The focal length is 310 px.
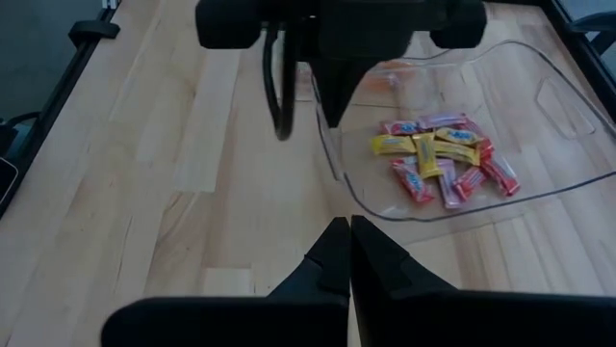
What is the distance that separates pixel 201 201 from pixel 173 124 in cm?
11.0

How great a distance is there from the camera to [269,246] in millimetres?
304

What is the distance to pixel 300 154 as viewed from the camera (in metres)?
0.361

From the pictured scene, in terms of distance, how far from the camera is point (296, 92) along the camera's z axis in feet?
1.350

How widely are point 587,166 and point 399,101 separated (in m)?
0.248

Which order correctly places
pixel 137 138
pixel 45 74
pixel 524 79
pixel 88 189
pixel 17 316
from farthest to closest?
pixel 524 79 → pixel 45 74 → pixel 137 138 → pixel 88 189 → pixel 17 316

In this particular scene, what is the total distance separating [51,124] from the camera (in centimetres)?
35.3

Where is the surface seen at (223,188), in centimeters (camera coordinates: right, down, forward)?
(-9.2, 1.4, 33.1)

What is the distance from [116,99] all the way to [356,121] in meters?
0.297

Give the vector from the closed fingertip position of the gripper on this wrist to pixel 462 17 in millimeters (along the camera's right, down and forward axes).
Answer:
(86, -119, 87)

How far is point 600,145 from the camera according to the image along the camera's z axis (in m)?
0.410

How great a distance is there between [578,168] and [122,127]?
1.830 ft

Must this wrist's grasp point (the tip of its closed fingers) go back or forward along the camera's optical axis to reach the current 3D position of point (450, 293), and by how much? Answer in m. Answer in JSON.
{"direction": "back", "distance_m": 0.072}

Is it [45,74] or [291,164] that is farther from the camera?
[45,74]

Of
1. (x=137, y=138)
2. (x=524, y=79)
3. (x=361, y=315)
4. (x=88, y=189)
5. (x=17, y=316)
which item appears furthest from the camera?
(x=524, y=79)

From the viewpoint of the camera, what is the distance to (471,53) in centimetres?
48.6

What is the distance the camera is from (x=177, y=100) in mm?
387

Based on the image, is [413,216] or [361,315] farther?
[413,216]

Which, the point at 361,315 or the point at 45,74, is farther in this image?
the point at 45,74

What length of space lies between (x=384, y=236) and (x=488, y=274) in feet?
0.931

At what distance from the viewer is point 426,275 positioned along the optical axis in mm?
64

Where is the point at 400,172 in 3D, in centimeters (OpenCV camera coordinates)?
(10.2, -0.4, 35.1)

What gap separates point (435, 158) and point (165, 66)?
37.1 centimetres

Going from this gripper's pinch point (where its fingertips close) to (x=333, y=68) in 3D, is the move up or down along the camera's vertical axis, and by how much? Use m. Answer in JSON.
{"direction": "up", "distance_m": 0.095}

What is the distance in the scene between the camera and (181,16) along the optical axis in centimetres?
47.2

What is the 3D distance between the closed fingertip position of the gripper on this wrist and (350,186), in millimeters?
239

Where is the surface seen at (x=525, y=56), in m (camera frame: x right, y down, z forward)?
(0.345, -0.191, 0.495)
